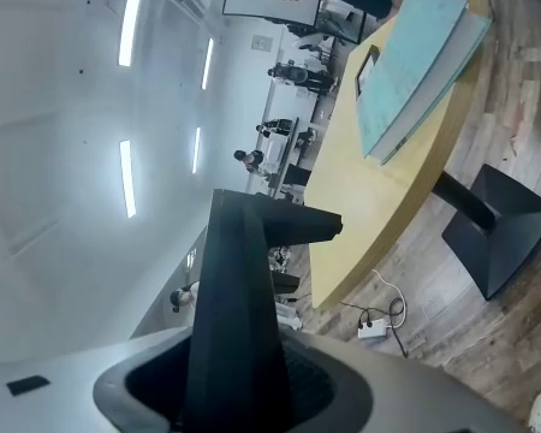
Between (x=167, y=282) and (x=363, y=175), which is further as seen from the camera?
(x=167, y=282)

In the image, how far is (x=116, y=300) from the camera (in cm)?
272.5

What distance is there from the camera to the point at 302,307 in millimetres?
2141

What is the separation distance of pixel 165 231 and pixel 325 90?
5340 millimetres

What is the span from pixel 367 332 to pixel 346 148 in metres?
1.08

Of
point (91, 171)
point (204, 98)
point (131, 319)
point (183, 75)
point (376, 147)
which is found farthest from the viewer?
point (204, 98)

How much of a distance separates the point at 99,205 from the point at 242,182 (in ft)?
13.99

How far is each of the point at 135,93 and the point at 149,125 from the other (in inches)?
27.99

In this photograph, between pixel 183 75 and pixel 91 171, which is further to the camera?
pixel 183 75

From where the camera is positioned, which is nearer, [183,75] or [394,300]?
[394,300]

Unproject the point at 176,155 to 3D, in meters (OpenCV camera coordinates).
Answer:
(-2.254, -1.569, 4.045)

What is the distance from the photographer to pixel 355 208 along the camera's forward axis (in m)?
0.35

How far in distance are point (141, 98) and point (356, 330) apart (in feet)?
14.63

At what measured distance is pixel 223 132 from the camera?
5251 mm

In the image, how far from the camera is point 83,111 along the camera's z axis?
1633 mm

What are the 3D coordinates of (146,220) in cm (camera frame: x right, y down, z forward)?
(-276.5, 2.9, 348.3)

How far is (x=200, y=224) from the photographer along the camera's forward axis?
520.0cm

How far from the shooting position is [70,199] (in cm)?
174.9

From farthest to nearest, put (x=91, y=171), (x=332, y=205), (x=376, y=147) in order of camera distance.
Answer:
(x=91, y=171) → (x=332, y=205) → (x=376, y=147)

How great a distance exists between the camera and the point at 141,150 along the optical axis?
115.98 inches

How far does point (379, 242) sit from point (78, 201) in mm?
3515

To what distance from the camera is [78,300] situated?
191.5cm

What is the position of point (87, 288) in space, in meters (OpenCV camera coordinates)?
(-3.309, 1.237, 2.108)
